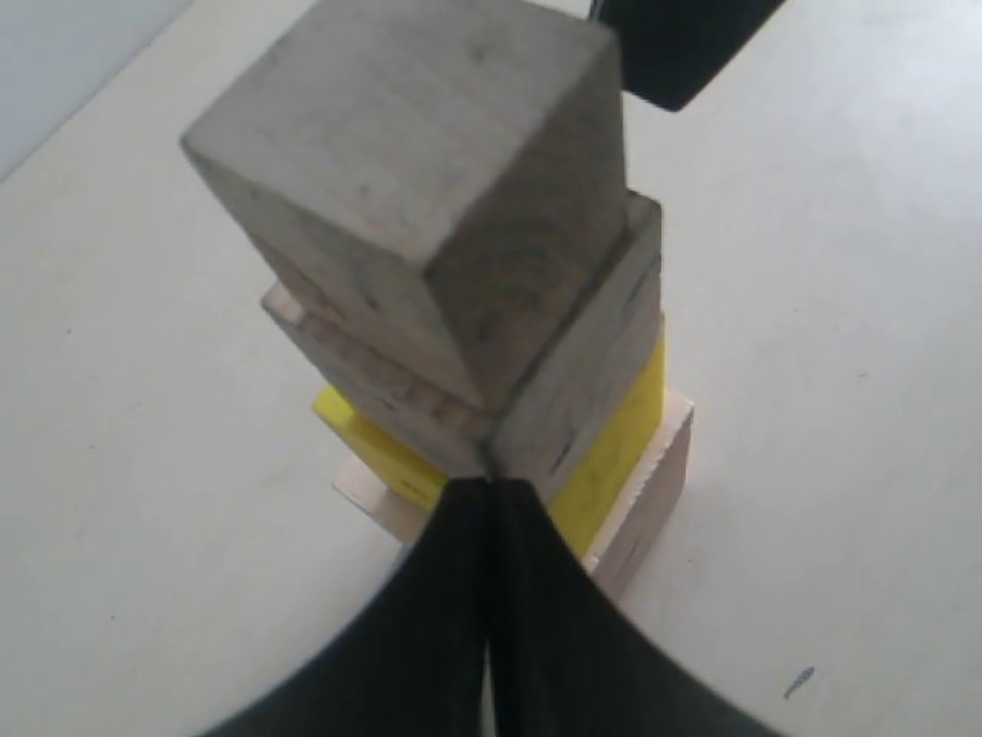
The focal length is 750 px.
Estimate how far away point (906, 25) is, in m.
0.382
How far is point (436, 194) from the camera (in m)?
0.080
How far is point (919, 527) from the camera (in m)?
0.267
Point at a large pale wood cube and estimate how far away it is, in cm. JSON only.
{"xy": [418, 154], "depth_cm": 8.3}
